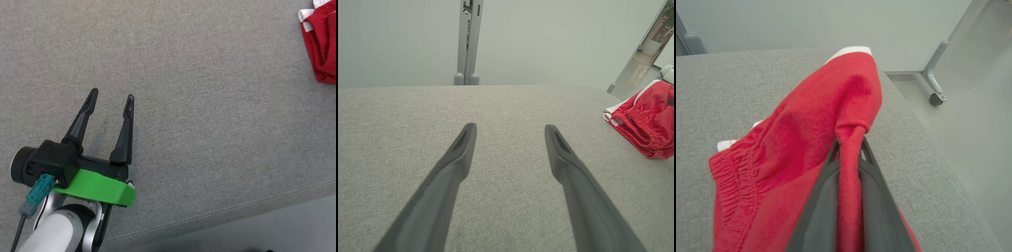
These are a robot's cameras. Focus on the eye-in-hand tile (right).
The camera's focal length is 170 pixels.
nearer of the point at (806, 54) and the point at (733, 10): The point at (806, 54).
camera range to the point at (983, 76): 1.115 m.
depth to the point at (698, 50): 0.518 m.
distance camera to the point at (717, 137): 0.180 m.
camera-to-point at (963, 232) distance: 0.178 m.
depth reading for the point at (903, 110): 0.279 m.
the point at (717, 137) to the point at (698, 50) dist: 0.528 m.
